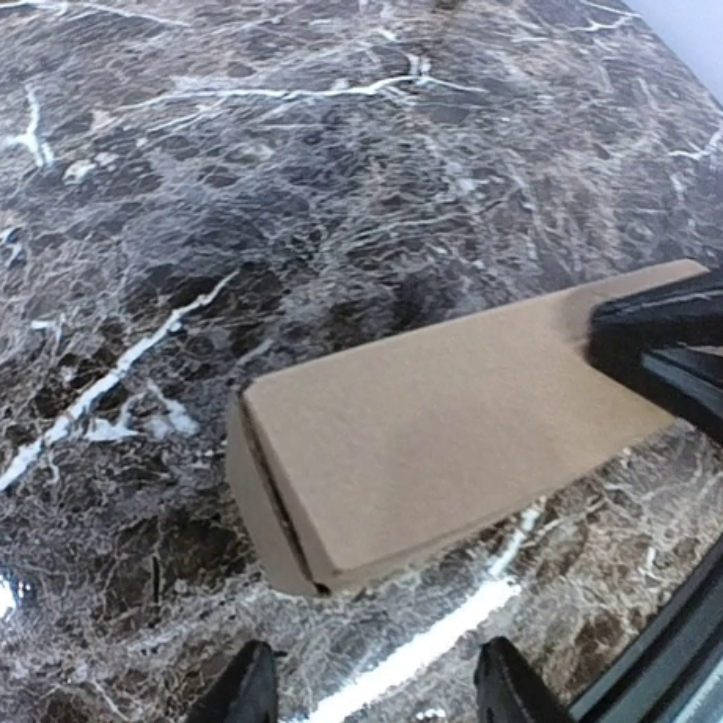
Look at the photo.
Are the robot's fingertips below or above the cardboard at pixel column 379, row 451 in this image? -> below
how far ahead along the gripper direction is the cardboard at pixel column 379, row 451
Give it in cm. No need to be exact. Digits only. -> 4
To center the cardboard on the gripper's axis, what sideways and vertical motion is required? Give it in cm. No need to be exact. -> 0 to the left, 3 up
